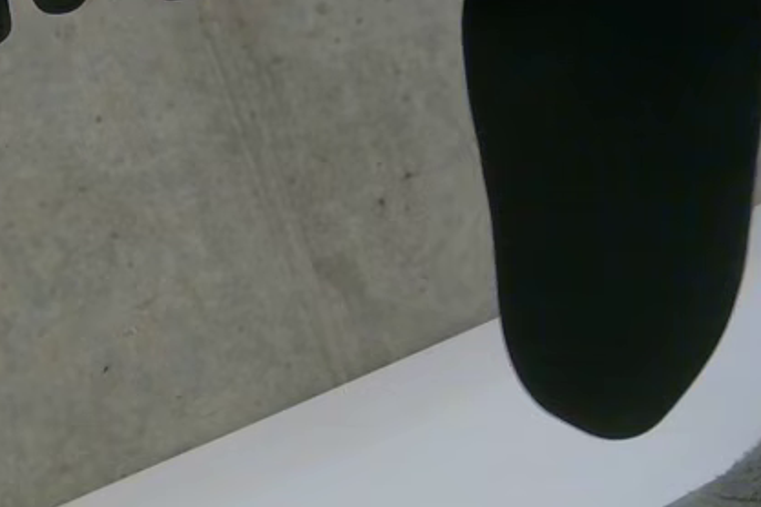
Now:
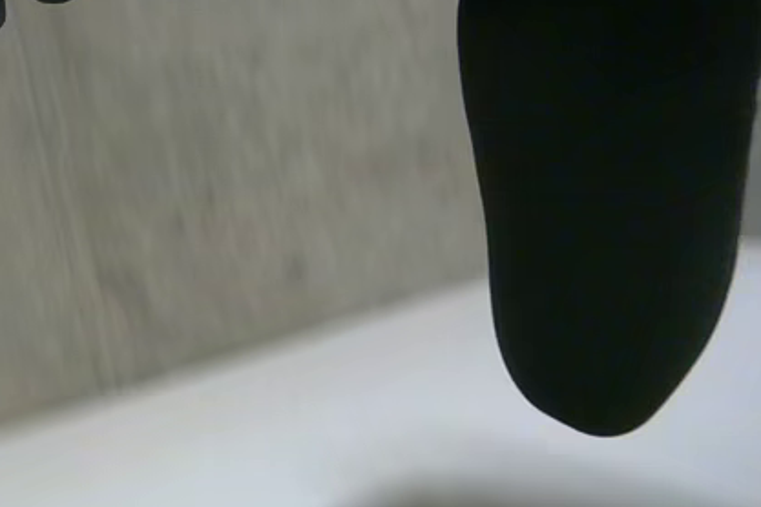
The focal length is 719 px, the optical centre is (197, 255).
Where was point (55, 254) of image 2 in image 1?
[273, 250]
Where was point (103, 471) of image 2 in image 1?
[366, 435]
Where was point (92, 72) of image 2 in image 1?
[283, 78]
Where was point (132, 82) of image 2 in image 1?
[320, 82]
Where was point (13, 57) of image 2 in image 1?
[213, 76]
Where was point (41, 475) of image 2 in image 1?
[304, 446]
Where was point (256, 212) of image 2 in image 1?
[455, 187]
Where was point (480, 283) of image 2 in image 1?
hidden
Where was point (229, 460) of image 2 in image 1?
[494, 407]
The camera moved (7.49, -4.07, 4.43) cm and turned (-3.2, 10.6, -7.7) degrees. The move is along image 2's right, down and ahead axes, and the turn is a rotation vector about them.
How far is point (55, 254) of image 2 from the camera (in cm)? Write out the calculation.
Same point in image 1: (273, 250)
Lens distortion: small
With the camera's turn undone = (273, 250) rotated by (3.2, -10.6, 7.7) degrees = (143, 211)
Disparity in x = 143 − 55 = 88 px
Pixels from centre = 143 − 197 = -54 px
Depth = (focal length × move right − pixels from centre × move ahead) / disparity = (719 × 7.49 − (-54) × 4.43) / 88 = (5385.31 − (-239.22)) / 88 = 5624.53 / 88 = 63.9 cm
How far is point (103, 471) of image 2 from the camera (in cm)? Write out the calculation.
Same point in image 1: (366, 435)
Lens distortion: small
With the camera's turn undone = (366, 435) rotated by (3.2, -10.6, 7.7) degrees = (207, 401)
Disparity in x = 207 − 103 = 104 px
Pixels from centre = 207 − 197 = 10 px
Depth = (focal length × move right − pixels from centre × move ahead) / disparity = (719 × 7.49 − 10 × 4.43) / 104 = (5385.31 − 44.3) / 104 = 5341.01 / 104 = 51.4 cm
